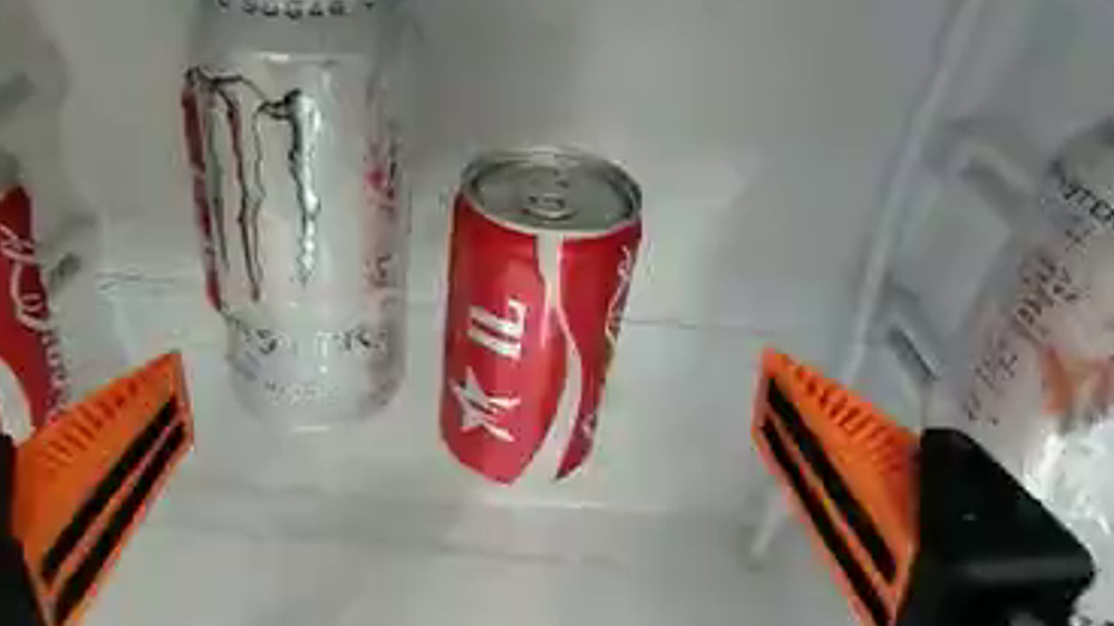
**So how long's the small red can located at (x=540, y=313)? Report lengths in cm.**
Approximately 10.1 centimetres.

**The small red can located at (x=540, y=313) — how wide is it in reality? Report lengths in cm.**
Approximately 5.2 centimetres.

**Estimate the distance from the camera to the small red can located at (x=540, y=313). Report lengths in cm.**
Approximately 20.6 centimetres.

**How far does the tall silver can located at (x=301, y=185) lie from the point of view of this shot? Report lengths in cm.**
Approximately 20.5 centimetres.

